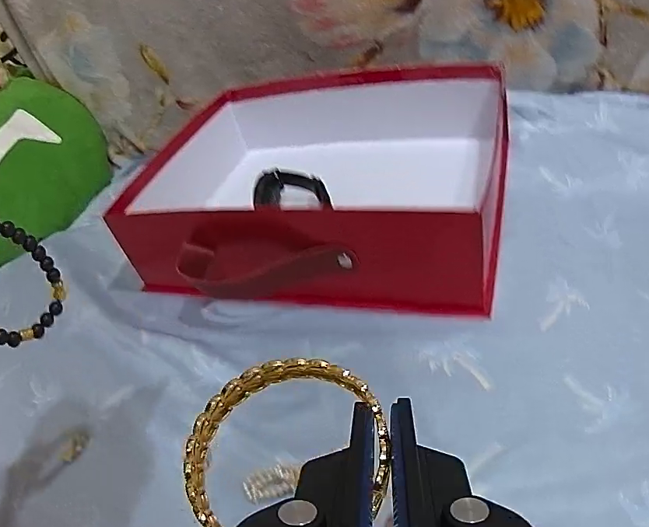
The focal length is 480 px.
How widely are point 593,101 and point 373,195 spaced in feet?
0.948

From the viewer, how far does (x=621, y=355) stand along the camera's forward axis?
0.266m

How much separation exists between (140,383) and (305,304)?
0.144m

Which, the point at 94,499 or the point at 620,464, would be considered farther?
the point at 94,499

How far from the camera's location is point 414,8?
0.497m

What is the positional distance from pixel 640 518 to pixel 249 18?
0.620 metres

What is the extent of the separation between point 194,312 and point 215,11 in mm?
384

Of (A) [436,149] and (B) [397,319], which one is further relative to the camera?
(A) [436,149]

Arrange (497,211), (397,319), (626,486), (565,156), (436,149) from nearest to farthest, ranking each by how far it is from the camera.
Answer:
(626,486)
(397,319)
(497,211)
(565,156)
(436,149)

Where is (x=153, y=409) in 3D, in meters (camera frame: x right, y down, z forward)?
(-0.124, 0.101, 0.319)

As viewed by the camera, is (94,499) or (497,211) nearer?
(94,499)

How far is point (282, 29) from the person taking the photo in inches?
21.59

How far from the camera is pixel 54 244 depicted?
0.604 m

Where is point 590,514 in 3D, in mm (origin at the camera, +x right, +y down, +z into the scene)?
(130, 125, 190)

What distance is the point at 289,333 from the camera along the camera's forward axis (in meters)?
0.356

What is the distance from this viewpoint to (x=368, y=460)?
0.096m

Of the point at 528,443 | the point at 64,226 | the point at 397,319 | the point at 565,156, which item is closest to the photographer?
the point at 528,443

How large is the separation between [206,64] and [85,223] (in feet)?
0.893

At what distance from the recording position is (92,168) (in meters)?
0.703

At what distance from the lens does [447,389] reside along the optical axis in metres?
0.281

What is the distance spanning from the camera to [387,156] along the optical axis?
512mm

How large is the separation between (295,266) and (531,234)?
204 mm

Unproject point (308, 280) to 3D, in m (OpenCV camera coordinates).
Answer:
(-0.012, 0.013, 0.351)
